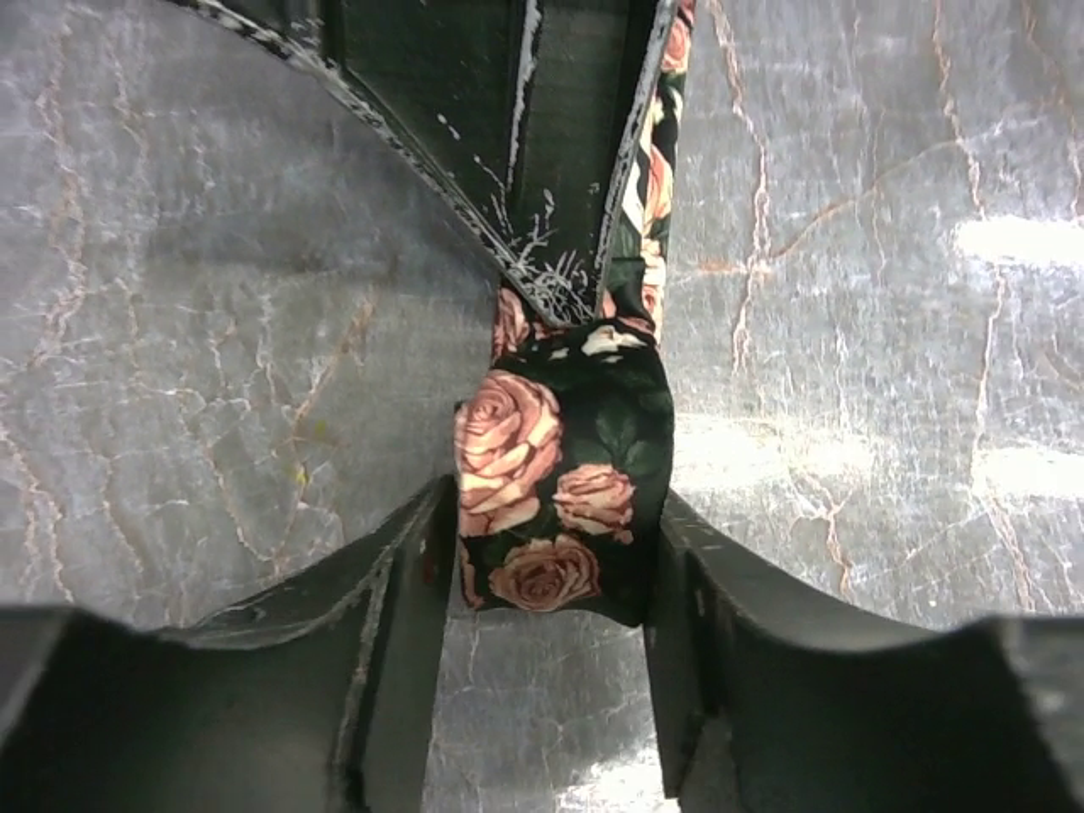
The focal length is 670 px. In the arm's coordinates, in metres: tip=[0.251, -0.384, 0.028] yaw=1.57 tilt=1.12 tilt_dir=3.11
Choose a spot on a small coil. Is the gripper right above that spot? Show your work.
Small coil: at (559, 492)
Where the gripper would land: (544, 492)
Error right in the image: about 0.002 m
Error up in the image: about -0.003 m
Image right, in the arm's axes = (cos(yaw), sin(yaw)) = (cos(1.57), sin(1.57)) = (0.001, 1.000)
Image up, in the arm's axes = (-sin(yaw), cos(yaw)) = (-1.000, 0.001)
Move = error right * image right + error up * image up = 0.002 * (0.001, 1.000) + (-0.003) * (-1.000, 0.001) = (0.003, 0.002) m
Target = tip + move = (0.251, -0.384) + (0.003, 0.002) = (0.254, -0.382) m
Distance to move = sqrt(0.003^2 + 0.002^2) = 0.004 m
Lined up (within 0.02 m)? 0.004 < 0.02, so yes
